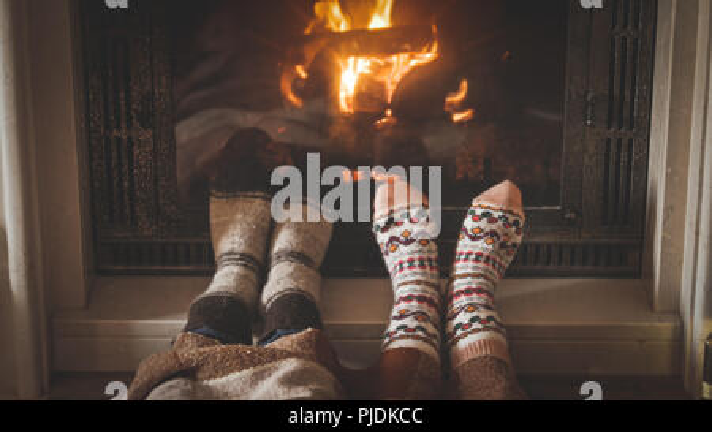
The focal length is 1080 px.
Estimate the distance from the camera to the patterned wool sock at 480,287. Measure in meters. 1.45
